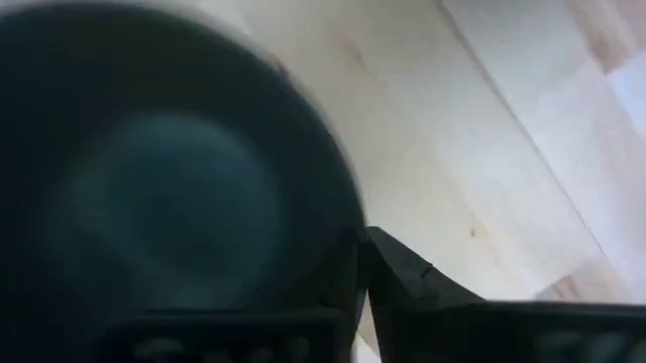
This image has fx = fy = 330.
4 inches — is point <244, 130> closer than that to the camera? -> No.
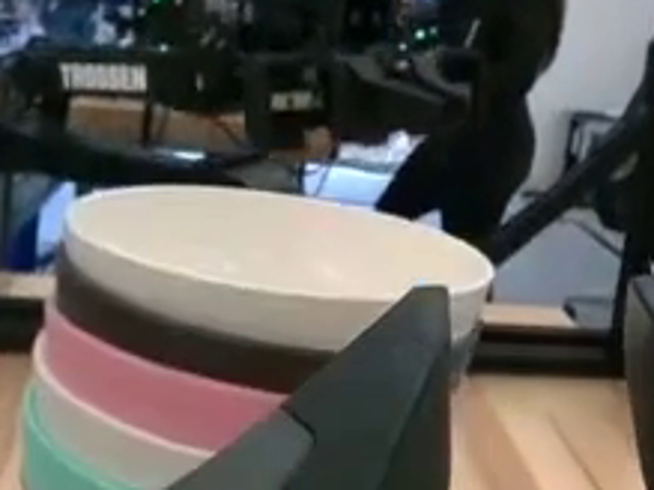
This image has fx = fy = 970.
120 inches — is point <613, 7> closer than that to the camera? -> No.
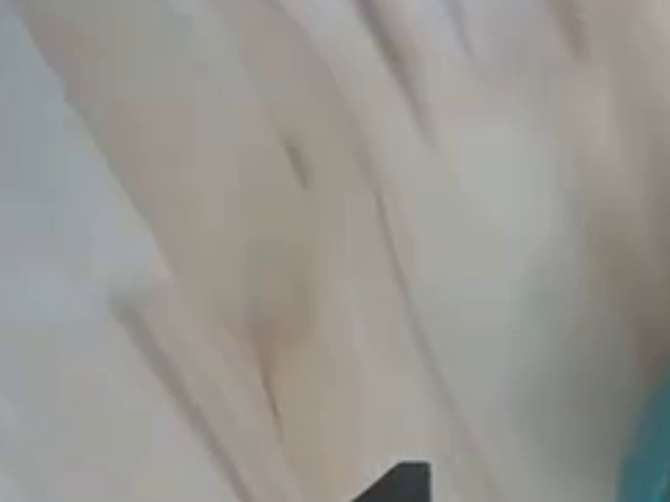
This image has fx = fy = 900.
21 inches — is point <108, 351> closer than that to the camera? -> Yes.
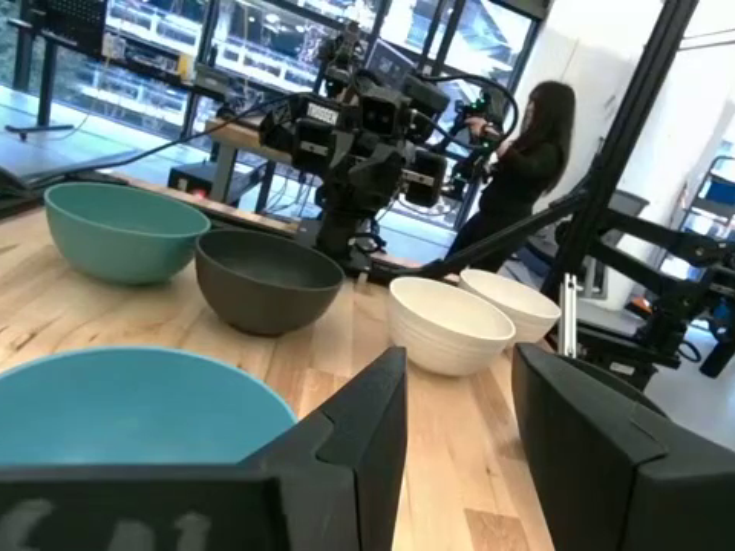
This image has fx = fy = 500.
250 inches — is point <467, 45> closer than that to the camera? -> Yes.
